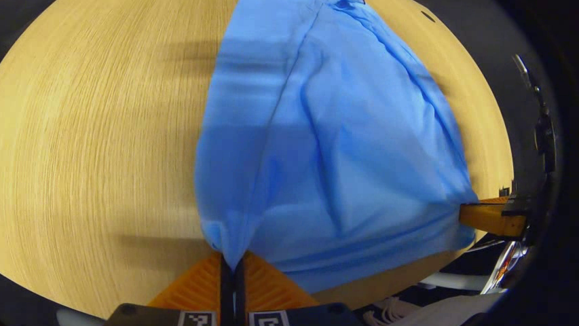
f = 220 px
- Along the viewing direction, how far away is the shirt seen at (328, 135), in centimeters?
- I'd estimate 17.2 centimeters.
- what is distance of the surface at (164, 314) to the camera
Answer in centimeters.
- It's roughly 5.3 centimeters from the lens.
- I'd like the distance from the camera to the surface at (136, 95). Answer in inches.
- Estimated at 5.4 inches.
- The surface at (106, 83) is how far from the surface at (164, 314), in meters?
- About 0.205 meters.
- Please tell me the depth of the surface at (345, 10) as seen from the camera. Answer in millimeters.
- Around 243 millimeters.
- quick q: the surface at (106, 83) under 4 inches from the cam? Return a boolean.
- False
